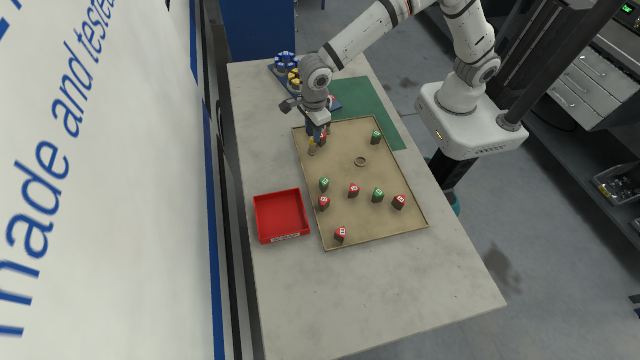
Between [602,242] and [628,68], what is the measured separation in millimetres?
1066

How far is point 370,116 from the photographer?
105.2 centimetres

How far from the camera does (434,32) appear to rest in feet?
10.146

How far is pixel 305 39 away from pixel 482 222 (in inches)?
93.95

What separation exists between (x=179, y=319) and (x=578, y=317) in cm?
201.9

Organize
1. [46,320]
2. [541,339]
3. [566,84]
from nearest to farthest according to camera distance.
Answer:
[46,320] < [541,339] < [566,84]

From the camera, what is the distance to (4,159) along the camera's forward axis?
0.854 ft

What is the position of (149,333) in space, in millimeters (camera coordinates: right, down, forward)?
(-278, 251, 453)

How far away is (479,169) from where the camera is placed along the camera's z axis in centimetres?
206.4

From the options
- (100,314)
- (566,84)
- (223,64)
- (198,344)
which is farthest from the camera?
(223,64)

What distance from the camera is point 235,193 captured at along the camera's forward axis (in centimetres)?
185.8

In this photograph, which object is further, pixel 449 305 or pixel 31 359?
pixel 449 305

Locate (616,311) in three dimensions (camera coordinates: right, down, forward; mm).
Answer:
(1663, 738, 1557)

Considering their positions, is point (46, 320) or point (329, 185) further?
point (329, 185)

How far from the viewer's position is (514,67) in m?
0.989

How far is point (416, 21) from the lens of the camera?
3206mm

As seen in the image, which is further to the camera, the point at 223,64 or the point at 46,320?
the point at 223,64

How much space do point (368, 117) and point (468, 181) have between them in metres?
1.319

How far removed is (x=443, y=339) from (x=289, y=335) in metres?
1.160

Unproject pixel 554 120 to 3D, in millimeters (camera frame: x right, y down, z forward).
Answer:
(1744, -442, 2064)

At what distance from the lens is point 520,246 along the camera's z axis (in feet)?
5.722

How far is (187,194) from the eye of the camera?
0.800 meters

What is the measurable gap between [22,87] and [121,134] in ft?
0.639
